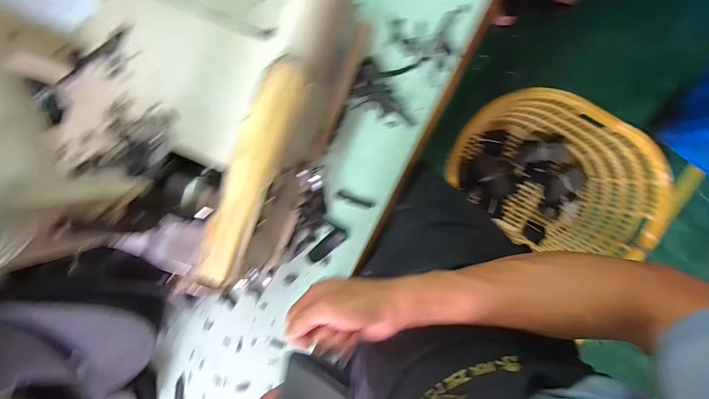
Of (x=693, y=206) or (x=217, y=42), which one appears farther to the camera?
(x=693, y=206)

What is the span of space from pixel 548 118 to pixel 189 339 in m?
1.114

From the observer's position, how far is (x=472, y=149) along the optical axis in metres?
1.128

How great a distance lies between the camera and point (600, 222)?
1016 mm

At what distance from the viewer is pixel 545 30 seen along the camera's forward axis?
3.644 ft

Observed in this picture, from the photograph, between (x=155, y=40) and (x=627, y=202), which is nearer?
(x=155, y=40)

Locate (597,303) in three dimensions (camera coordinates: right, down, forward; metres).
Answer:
(0.204, 0.087, 0.263)

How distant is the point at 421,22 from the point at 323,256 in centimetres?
35.2

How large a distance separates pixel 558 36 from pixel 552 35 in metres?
0.017

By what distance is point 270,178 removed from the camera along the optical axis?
32.6 cm

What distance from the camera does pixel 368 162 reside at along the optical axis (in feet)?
1.471

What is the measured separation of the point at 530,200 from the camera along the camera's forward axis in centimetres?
115.1

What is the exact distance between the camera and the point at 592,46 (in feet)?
3.531

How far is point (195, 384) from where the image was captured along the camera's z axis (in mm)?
499

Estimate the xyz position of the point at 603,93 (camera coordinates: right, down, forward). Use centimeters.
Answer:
(88.3, -37.5, 111.1)

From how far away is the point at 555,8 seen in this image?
1068 millimetres

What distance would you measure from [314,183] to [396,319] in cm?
19.0

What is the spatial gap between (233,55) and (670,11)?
135.4 centimetres

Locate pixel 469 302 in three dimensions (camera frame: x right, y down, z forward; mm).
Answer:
(111, 100, 304)

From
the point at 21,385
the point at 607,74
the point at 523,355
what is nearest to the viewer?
the point at 523,355

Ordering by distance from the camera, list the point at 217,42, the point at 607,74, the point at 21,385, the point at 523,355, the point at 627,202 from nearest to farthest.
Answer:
the point at 217,42 < the point at 523,355 < the point at 21,385 < the point at 627,202 < the point at 607,74

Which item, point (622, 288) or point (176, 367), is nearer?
point (622, 288)

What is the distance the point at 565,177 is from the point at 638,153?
223 millimetres
